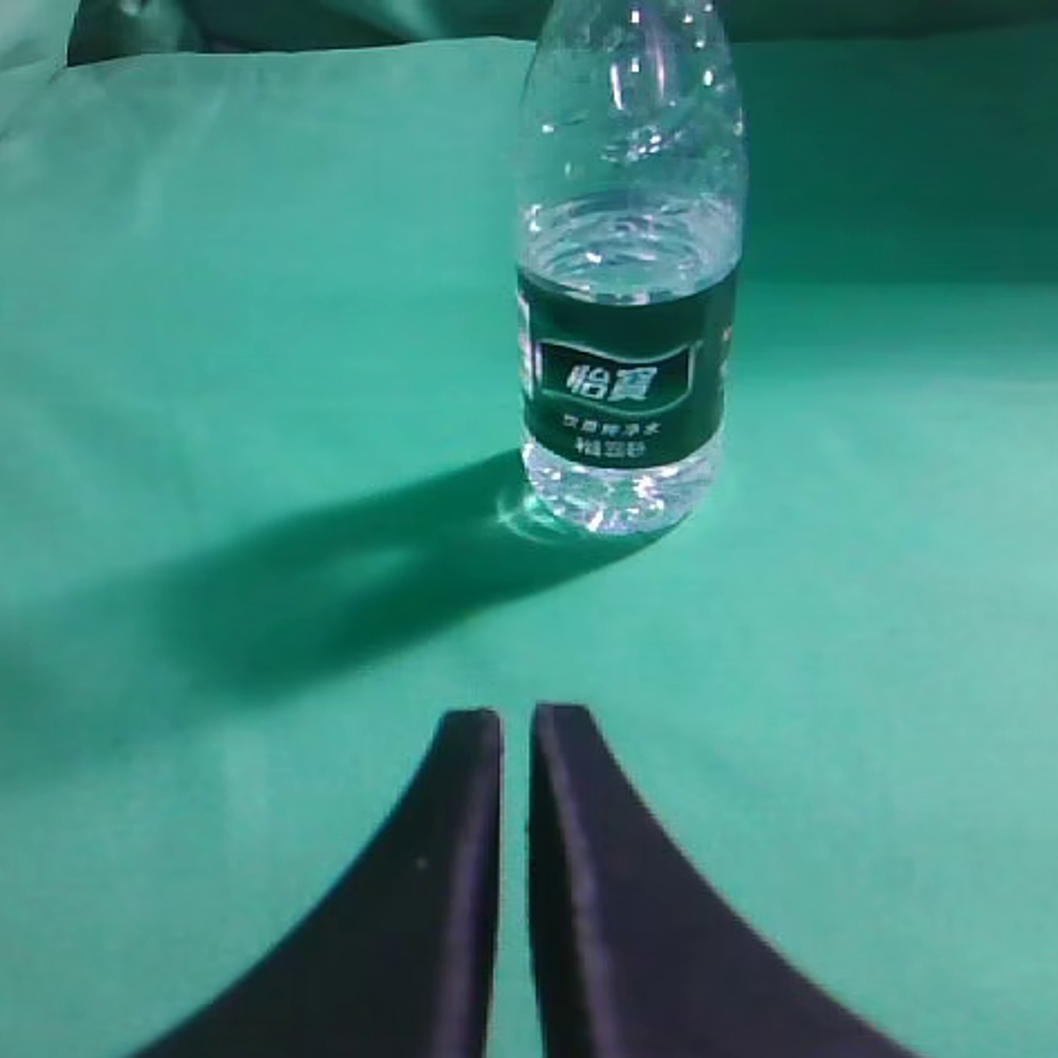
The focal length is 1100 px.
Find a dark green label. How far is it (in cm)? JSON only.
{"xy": [622, 382], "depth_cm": 28.6}
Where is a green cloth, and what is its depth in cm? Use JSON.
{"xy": [153, 561], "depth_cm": 33.6}
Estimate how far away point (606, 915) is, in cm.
7.9
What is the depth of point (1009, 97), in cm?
56.5
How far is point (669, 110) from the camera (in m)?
0.254
